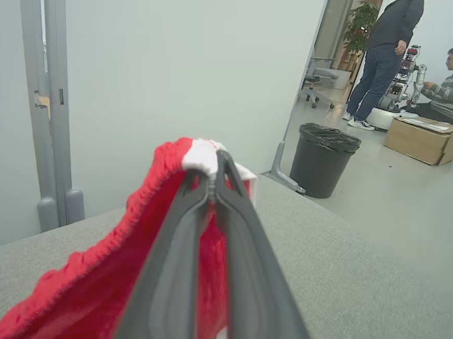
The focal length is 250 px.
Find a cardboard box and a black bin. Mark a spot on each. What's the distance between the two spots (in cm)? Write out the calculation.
Cardboard box: pixel (423, 140), depth ≈ 233.5 cm
Black bin: pixel (322, 159), depth ≈ 118.1 cm
Gap across the image ≈ 151.4 cm
Depth gap = 233.5 - 118.1 = 115.4 cm
Straight-line distance = √(gap across the image² + depth gap²) = √(151.4² + 115.4²) = 190.4 cm
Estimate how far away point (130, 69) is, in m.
0.627
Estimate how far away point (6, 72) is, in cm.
46.3
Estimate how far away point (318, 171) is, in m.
1.212
